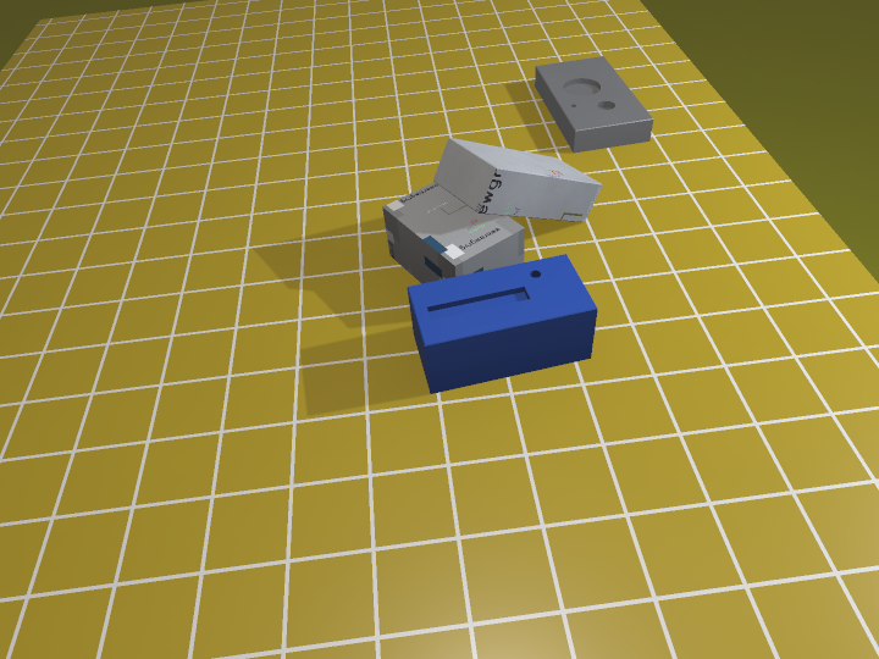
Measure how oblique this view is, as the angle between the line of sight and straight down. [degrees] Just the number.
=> 44
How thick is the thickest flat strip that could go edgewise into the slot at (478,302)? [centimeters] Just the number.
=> 0.9
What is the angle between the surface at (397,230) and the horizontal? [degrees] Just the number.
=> 90
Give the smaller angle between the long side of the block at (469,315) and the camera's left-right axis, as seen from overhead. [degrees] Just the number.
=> 13
